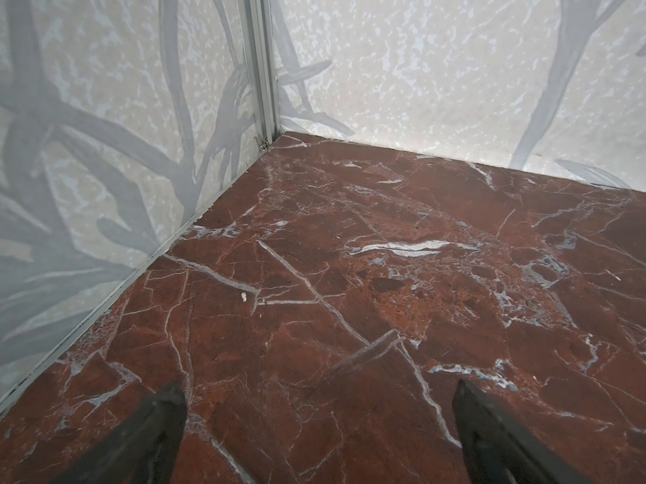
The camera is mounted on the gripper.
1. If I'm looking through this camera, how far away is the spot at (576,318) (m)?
0.216 meters
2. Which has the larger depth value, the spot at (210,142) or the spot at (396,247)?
The spot at (210,142)
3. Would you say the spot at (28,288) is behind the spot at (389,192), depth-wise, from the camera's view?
No
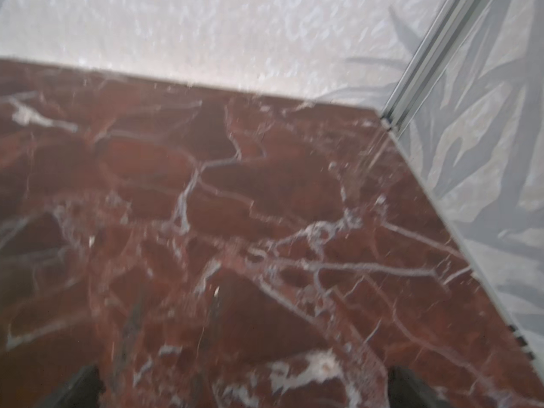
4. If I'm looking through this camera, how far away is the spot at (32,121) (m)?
0.266 meters
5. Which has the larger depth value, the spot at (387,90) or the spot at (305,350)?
The spot at (387,90)
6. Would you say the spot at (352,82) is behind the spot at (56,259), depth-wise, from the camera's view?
Yes
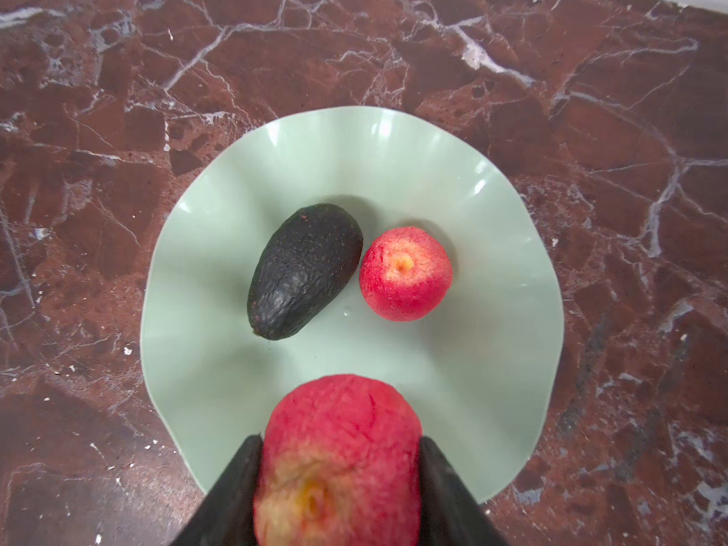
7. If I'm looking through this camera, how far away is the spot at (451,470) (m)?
0.079 meters
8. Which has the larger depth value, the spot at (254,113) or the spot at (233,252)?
The spot at (254,113)
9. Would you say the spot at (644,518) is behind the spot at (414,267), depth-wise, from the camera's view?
Yes
